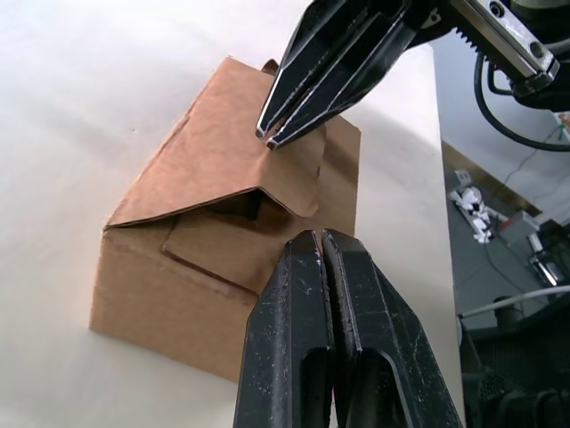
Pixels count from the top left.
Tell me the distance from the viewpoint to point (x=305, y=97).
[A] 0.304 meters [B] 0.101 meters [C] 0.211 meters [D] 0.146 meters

[B]

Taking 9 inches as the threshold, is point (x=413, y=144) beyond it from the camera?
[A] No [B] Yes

[B]

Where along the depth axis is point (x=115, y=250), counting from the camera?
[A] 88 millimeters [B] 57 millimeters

[A]

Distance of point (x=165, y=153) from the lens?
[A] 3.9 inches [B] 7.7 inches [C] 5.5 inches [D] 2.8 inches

[A]

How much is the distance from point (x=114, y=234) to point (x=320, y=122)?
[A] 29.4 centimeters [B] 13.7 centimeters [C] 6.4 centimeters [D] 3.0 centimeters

[C]

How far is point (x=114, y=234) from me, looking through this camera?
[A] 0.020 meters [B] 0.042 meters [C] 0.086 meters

[C]

